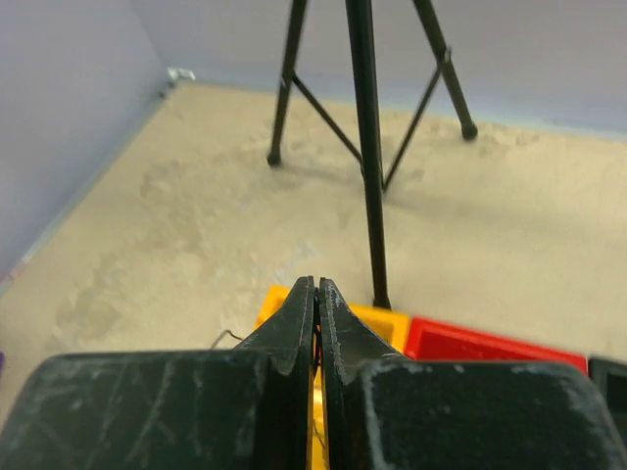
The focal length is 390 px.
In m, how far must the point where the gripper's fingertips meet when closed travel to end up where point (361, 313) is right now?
0.164

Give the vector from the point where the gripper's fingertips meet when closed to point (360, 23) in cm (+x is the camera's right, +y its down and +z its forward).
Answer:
(2.6, -15.4, 9.1)

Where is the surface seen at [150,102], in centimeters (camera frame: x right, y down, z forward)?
(-30.6, -24.9, 68.6)

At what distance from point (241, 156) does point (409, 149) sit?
9.05 inches

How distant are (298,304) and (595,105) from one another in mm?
511

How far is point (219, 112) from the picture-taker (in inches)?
23.65

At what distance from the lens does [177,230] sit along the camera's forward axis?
1.598 feet

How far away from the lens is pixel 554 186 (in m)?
0.425

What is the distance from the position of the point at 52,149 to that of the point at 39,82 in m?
0.091

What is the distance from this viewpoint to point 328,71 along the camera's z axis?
568mm

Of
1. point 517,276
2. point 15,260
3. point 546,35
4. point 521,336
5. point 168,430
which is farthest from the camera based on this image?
point 15,260

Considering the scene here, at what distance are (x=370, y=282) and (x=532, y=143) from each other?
0.873 ft

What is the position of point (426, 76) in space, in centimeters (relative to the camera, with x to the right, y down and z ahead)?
(14.1, -22.0, 51.2)

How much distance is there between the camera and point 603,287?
0.358 meters

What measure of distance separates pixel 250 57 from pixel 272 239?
0.331 m

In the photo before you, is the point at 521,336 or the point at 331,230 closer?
the point at 521,336

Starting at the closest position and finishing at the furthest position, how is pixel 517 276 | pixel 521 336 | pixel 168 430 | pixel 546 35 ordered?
pixel 168 430, pixel 521 336, pixel 517 276, pixel 546 35

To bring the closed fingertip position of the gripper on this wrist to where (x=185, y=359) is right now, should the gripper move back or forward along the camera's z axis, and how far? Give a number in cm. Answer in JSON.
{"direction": "back", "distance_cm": 11.5}

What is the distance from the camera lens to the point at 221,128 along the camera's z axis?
0.577 metres

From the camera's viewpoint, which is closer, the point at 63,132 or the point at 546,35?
the point at 546,35

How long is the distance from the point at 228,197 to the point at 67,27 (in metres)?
0.344

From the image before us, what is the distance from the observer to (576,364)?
0.259 meters

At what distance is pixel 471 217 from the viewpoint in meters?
0.423

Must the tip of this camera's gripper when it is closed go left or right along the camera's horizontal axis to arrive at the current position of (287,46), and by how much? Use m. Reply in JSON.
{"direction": "left", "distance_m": 0.028}

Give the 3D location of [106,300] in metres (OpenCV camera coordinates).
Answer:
(-0.253, 0.070, 0.451)

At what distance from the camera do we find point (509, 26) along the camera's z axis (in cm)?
42.5

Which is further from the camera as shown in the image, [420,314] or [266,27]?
[266,27]
